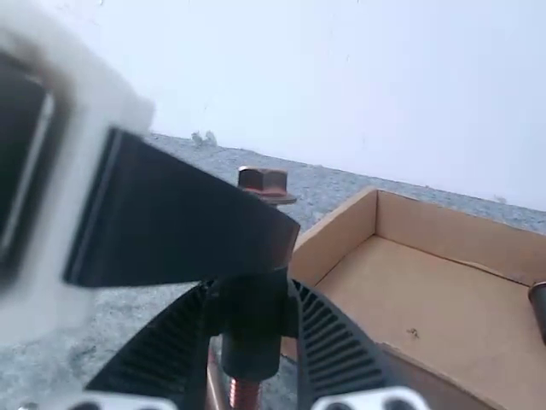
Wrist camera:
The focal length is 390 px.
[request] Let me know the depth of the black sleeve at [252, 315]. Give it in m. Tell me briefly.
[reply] Approximately 0.116 meters.
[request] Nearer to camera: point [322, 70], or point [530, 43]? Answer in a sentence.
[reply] Pretty sure it's point [530, 43].
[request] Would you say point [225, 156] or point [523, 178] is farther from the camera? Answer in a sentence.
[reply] Point [225, 156] is the farther one.
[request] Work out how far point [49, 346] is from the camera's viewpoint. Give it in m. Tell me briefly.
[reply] 0.220 meters from the camera.
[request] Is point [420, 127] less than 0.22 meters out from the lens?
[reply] no
